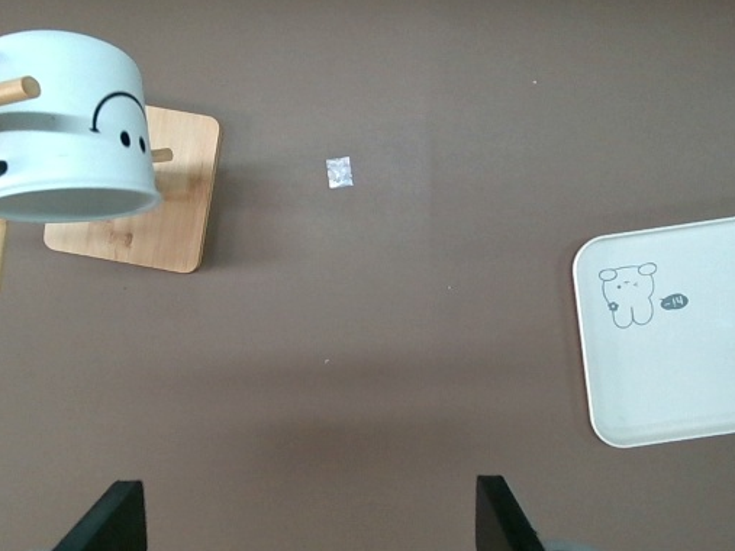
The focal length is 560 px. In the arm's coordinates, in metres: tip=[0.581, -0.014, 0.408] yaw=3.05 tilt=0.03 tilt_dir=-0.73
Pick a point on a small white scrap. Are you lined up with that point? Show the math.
Small white scrap: pixel (339, 171)
Going straight down, the gripper lands at: (351, 311)
Gap right in the image ≈ -0.009 m
Gap up in the image ≈ 0.144 m
Image right, in the arm's axes = (cos(yaw), sin(yaw)) = (cos(3.05), sin(3.05)) = (-0.996, 0.091)
Image up, in the arm's axes = (-sin(yaw), cos(yaw)) = (-0.091, -0.996)
Move = gap right * image right + gap up * image up = -0.009 * (-0.996, 0.091) + 0.144 * (-0.091, -0.996) = (-0.004, -0.144) m
Goal = tip + move = (0.581, -0.014) + (-0.004, -0.144) = (0.577, -0.158) m
Length of the move = sqrt((-0.004)^2 + (-0.144)^2) = 0.144 m
Lined up (within 0.02 m)? 0.144 >= 0.02, so no
